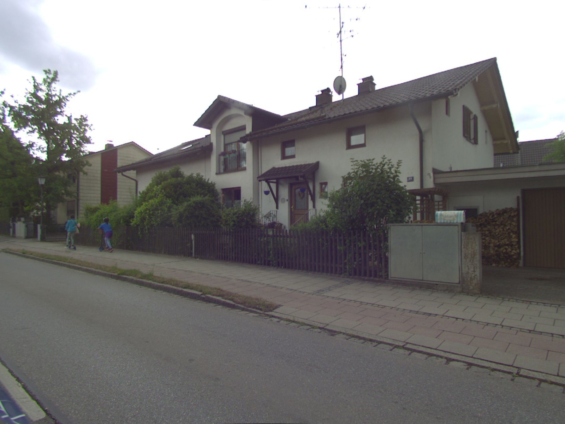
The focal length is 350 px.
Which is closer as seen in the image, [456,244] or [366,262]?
[456,244]

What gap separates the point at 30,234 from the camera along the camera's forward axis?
83.0 ft

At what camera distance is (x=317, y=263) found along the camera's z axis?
28.2ft

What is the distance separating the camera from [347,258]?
8.27 metres

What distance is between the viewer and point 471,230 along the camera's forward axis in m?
6.74

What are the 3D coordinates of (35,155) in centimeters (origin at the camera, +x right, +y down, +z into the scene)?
(-2080, -460, 2891)

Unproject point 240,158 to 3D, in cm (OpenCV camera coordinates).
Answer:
(-205, -254, 1706)

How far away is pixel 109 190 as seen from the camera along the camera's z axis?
32.3 meters

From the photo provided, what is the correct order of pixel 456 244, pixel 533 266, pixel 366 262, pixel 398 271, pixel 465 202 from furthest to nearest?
1. pixel 465 202
2. pixel 533 266
3. pixel 366 262
4. pixel 398 271
5. pixel 456 244

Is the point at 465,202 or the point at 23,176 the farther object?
the point at 23,176

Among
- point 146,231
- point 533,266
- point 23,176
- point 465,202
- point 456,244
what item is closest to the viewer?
point 456,244

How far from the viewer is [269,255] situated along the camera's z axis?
31.6ft

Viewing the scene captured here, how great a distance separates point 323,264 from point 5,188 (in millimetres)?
26590

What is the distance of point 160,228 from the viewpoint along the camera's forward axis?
43.8ft

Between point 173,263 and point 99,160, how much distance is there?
25.4m

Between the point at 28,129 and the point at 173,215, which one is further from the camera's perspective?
the point at 28,129

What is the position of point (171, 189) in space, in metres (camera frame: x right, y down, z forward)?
(-4.82, -0.94, 15.11)

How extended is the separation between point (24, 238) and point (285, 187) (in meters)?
21.3

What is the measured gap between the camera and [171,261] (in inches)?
439

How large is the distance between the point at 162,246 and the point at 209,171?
6.27 meters

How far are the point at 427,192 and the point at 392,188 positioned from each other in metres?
3.05

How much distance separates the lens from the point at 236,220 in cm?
1047

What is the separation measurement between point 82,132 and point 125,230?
18.9 m
